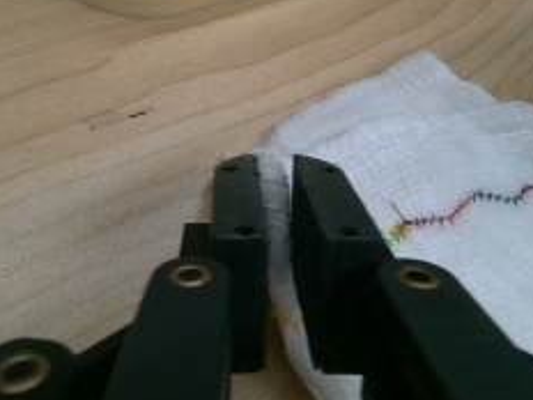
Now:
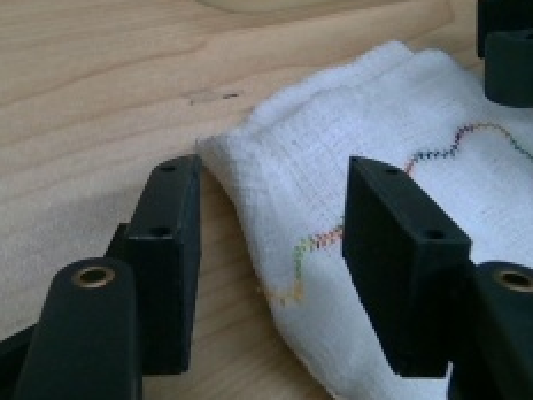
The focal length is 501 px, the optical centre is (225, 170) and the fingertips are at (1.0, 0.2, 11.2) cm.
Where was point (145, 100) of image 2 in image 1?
[38, 131]
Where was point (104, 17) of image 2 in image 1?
out of view
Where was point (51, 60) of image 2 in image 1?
out of view
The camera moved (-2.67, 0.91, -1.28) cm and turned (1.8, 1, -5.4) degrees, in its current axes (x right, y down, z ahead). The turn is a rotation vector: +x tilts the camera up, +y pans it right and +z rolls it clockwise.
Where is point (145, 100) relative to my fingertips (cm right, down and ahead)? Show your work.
Match in image 1: (38, 131)
Lens distortion: small
Corrected for the turn = (38, 131) rotated by (-1.8, -1, 5.4) degrees = (32, 129)
Disparity in x = 32 − 145 = -113 px
Pixels from centre = 32 − 225 = -193 px
Depth = (focal length × move right − pixels from centre × move ahead) ÷ disparity = (501 × (-2.67) − (-193) × (-1.28)) ÷ (-113) = (-1337.67 − 247.04) ÷ (-113) = -1584.71 ÷ (-113) = 14.0 cm
Right of the camera = (x − centre x) × depth ÷ focal length = (145 − 225) × 14.0 ÷ 501 = -2.2 cm
Down from the camera = (y − centre y) × depth ÷ focal length = (100 − 170) × 14.0 ÷ 501 = -2.0 cm
From the fingertips = (right, down, depth) − fingertips = (-2.2, -2.0, 14.0) − (1.0, 0.2, 11.2) = (-3.2, -2.2, 2.8) cm
Between the fingers? no
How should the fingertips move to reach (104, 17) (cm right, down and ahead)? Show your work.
Match in image 1: out of view, so can't triangulate
Depth by eye ≈ 15.1 cm
Right of the camera = (x − centre x) × depth ÷ focal length = (104 − 225) × 15.1 ÷ 501 = -3.6 cm
Down from the camera = (y − centre y) × depth ÷ focal length = (17 − 170) × 15.1 ÷ 501 = -4.6 cm
From the fingertips = (right, down, depth) − fingertips = (-3.6, -4.6, 15.1) − (1.0, 0.2, 11.2) = (-4.6, -4.8, 3.9) cm
Between the fingers? no
